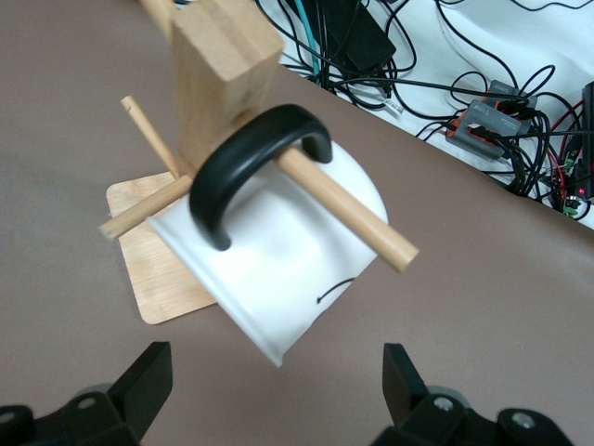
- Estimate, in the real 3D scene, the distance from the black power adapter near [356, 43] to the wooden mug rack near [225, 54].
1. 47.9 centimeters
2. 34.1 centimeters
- 1. 47.9 centimeters
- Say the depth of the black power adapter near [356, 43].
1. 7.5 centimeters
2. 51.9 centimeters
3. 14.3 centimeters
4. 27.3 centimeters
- 2. 51.9 centimeters
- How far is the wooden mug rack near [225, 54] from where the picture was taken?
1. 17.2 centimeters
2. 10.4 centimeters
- 2. 10.4 centimeters
